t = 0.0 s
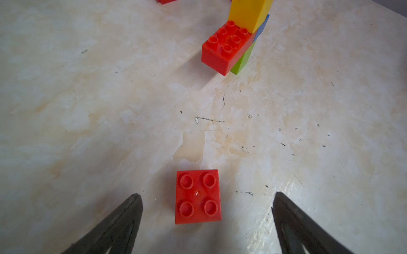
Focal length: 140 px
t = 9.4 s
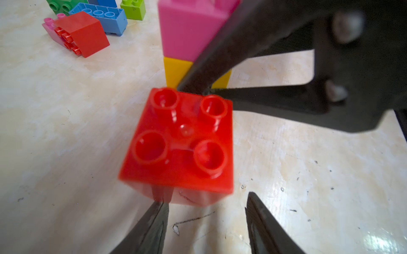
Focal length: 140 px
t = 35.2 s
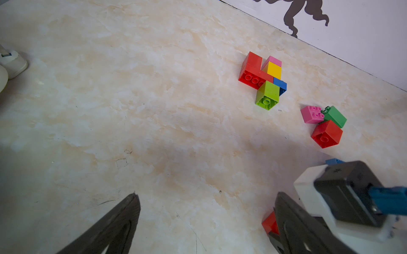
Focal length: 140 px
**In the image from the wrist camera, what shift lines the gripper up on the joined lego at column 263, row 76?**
In the plane at right angles to the fingers, the tool must move to align with the joined lego at column 263, row 76 by 11.8 cm to the right and 3.4 cm up.

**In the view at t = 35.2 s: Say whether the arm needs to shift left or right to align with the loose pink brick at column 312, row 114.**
Relative to my fingers, the loose pink brick at column 312, row 114 is on my right.

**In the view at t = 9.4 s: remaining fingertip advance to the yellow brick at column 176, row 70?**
In the gripper's forward direction, the gap from the tips to the yellow brick at column 176, row 70 measures 0.6 cm.

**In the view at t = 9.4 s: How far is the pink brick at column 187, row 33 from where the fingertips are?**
Measured at the fingertips, my distance to the pink brick at column 187, row 33 is 9.2 cm.

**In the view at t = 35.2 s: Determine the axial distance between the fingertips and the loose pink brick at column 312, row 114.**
Measured along the approach axis, the fingertips are short of the loose pink brick at column 312, row 114 by 21.2 cm.

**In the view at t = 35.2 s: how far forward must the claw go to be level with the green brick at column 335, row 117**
The gripper's remaining advance to be level with the green brick at column 335, row 117 is 20.9 cm.

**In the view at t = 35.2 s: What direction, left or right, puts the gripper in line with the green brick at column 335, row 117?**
To grasp the green brick at column 335, row 117, the jaws have to slide right.

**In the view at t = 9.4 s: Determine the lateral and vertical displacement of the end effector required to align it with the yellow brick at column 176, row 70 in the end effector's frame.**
The gripper is lined up with the yellow brick at column 176, row 70 once it moves 1.4 cm to the left and 7.8 cm up.

